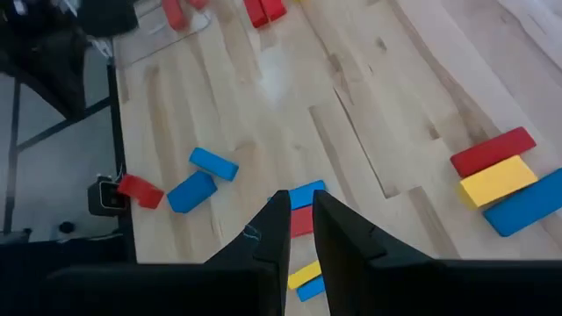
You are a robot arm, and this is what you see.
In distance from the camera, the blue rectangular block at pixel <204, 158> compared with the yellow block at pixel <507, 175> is farther.
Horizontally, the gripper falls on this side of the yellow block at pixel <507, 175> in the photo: left
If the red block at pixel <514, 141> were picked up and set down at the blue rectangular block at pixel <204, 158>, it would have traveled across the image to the left.
